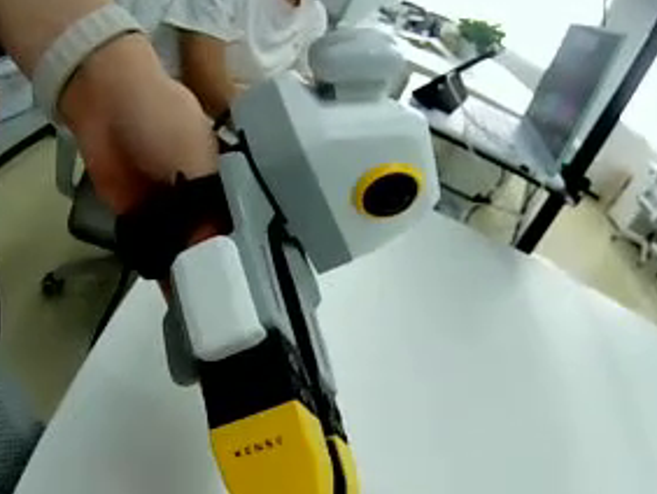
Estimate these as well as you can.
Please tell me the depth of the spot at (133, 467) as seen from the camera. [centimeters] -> 24 cm.
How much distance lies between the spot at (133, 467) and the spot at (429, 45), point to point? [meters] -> 2.91 m.
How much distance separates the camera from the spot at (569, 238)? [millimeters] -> 3438 mm.
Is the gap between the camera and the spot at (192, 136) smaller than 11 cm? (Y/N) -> N.
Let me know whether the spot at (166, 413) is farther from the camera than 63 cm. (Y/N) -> N.
